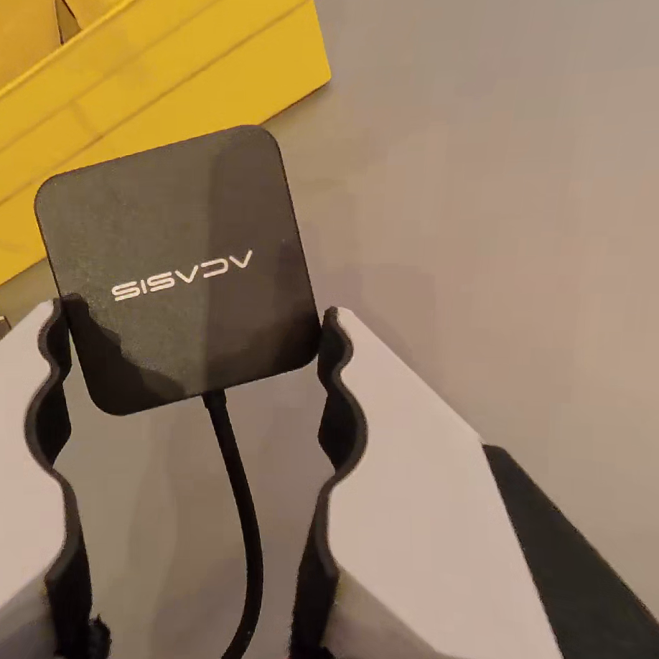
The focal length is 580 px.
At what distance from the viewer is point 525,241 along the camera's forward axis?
253 millimetres

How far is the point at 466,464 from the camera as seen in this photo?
0.093 metres

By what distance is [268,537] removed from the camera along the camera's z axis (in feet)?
0.677

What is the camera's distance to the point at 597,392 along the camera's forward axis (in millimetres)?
209

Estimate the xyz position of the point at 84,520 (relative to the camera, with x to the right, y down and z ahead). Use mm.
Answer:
(-108, 85, 231)

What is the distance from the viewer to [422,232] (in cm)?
27.3

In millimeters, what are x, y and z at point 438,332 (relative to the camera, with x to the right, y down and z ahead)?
(38, 3, 239)

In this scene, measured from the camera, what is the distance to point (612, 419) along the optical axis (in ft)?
0.665

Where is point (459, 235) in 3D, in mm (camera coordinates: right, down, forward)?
(49, -37, 265)

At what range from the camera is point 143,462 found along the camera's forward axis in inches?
9.46

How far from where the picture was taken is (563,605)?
7.4 centimetres

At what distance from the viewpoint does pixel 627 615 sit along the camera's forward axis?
7.4 cm
